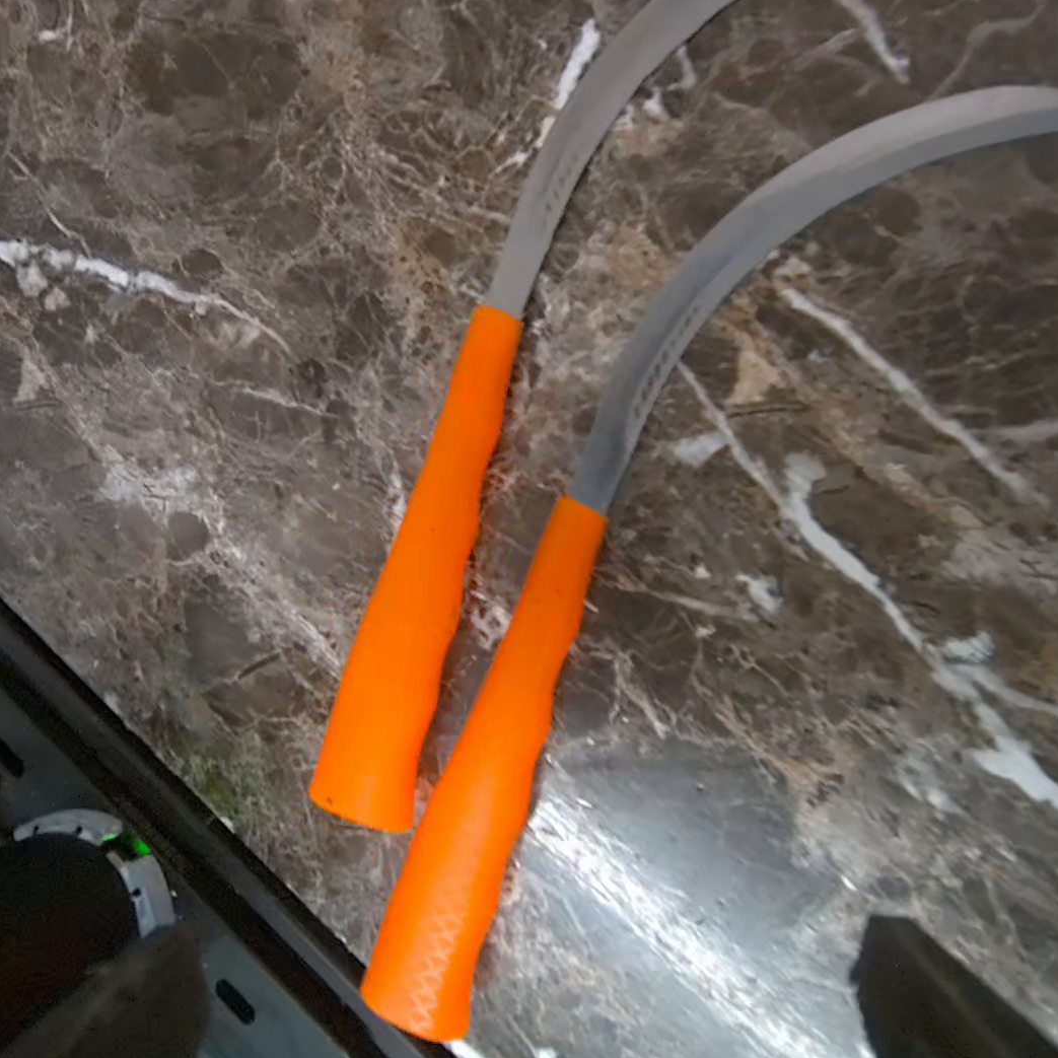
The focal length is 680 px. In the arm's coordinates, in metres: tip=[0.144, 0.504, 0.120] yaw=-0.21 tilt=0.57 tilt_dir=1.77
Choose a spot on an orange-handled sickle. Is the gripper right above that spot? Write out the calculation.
Orange-handled sickle: at (443, 905)
Going straight down, the gripper lands at: (624, 779)
Gap right in the image ≈ -0.047 m
Gap up in the image ≈ -0.029 m
Image right, in the arm's axes = (cos(yaw), sin(yaw)) = (cos(-0.21), sin(-0.21)) = (0.978, -0.208)
Image up, in the arm's axes = (-sin(yaw), cos(yaw)) = (0.208, 0.978)
Move = gap right × image right + gap up × image up = -0.047 × (0.978, -0.208) + (-0.029) × (0.208, 0.978) = (-0.052, -0.019) m
Goal = tip + move = (0.144, 0.504) + (-0.052, -0.019) = (0.092, 0.485) m
Distance to move = √((-0.052)² + (-0.019)²) = 0.055 m
Lined up (within 0.02 m)? 0.055 ≥ 0.02, so no
